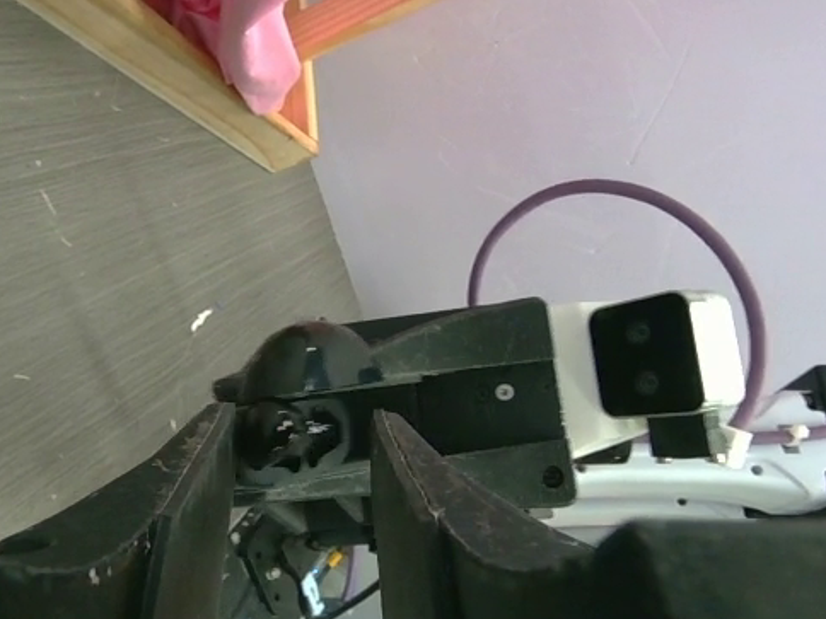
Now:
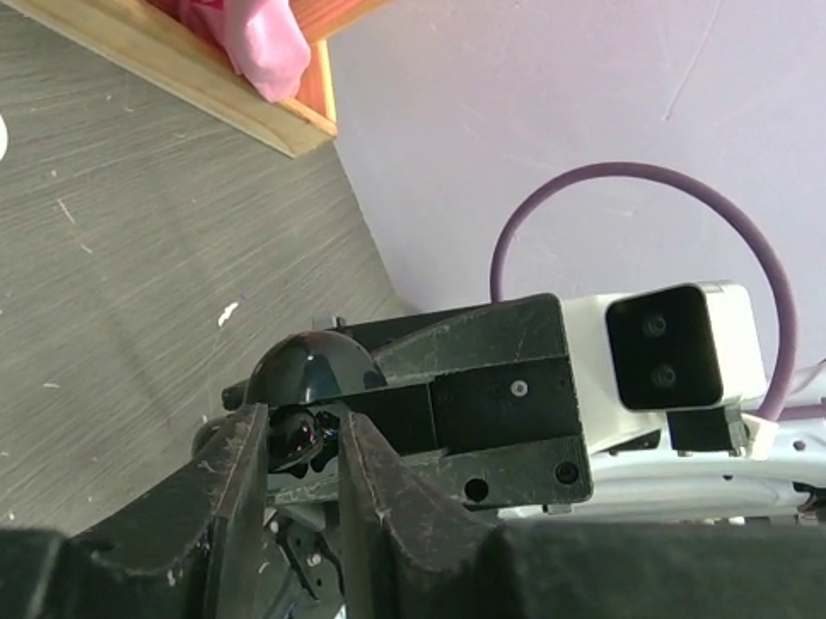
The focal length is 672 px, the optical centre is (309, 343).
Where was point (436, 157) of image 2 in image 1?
[409, 184]
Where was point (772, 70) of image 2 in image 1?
[728, 126]
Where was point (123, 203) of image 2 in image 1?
[105, 200]
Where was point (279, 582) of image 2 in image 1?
[237, 594]
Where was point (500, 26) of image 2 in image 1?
[480, 63]
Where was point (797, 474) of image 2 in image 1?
[750, 500]
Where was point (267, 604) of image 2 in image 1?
[225, 615]
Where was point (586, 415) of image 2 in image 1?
[569, 420]
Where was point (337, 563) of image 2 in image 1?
[297, 578]
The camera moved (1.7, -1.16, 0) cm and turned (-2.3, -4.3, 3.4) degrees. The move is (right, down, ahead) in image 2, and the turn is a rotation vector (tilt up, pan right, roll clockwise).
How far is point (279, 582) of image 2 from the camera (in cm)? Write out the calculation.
Match in image 1: (237, 594)
Lens distortion: small
Without the rotation = (237, 594) rotated by (2.3, 4.3, -3.4) degrees = (302, 565)
Disparity in x = 302 - 279 = 23 px
Pixels from centre = 302 - 309 = -7 px
Depth = (focal length * move right - pixels from centre * move ahead) / disparity = (672 * 1.7 - (-7) * 0) / 23 = (1142.4 - 0) / 23 = 1142.4 / 23 = 49.7 cm
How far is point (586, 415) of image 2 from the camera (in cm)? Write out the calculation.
Match in image 1: (569, 420)
Lens distortion: small
Without the rotation = (569, 420) rotated by (2.3, 4.3, -3.4) degrees = (631, 377)
Disparity in x = 631 - 586 = 45 px
Pixels from centre = 631 - 309 = 322 px
Depth = (focal length * move right - pixels from centre * move ahead) / disparity = (672 * 1.7 - 322 * 0) / 45 = (1142.4 - 0) / 45 = 1142.4 / 45 = 25.4 cm
